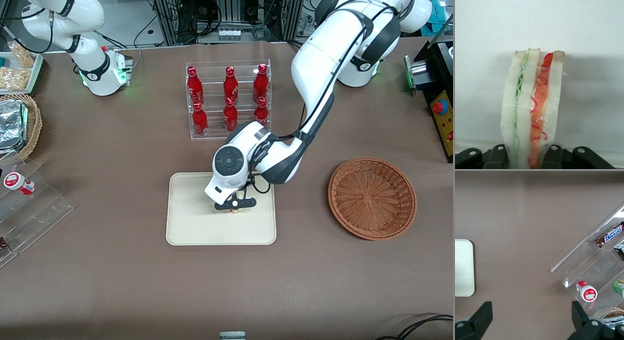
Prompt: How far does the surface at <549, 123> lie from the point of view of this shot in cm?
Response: around 11.1 cm

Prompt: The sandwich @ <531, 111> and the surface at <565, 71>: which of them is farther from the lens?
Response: the surface at <565, 71>

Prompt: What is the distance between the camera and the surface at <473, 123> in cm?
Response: around 22.2 cm

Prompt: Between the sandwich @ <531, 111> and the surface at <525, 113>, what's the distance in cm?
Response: around 0.5 cm

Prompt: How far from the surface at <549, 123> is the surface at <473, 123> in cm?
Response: around 15.4 cm

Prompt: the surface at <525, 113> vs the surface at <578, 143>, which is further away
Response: the surface at <578, 143>

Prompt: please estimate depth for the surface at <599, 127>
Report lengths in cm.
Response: around 21.8 cm

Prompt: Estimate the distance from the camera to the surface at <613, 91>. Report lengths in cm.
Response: around 20.1 cm

